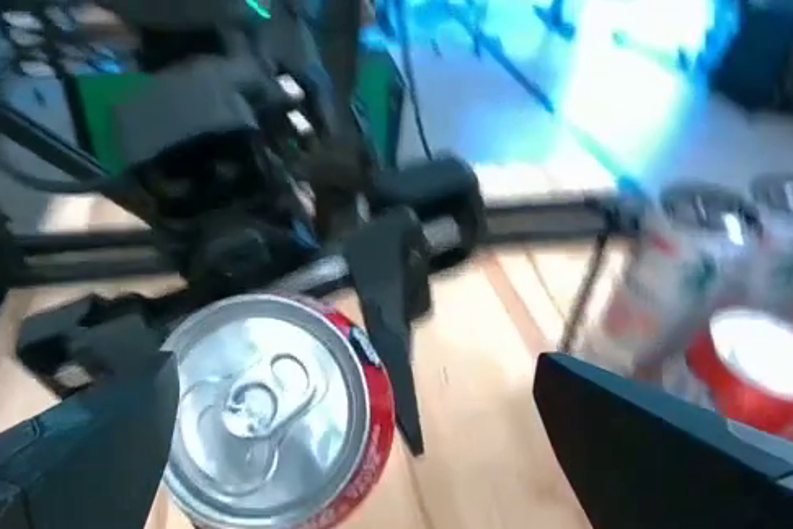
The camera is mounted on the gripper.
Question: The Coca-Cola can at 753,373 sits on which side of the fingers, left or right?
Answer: Right.

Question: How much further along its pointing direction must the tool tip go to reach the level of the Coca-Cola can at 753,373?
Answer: Around 0.141 m.

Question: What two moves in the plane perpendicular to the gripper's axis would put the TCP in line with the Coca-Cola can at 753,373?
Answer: Right 0.212 m / down 0.080 m.

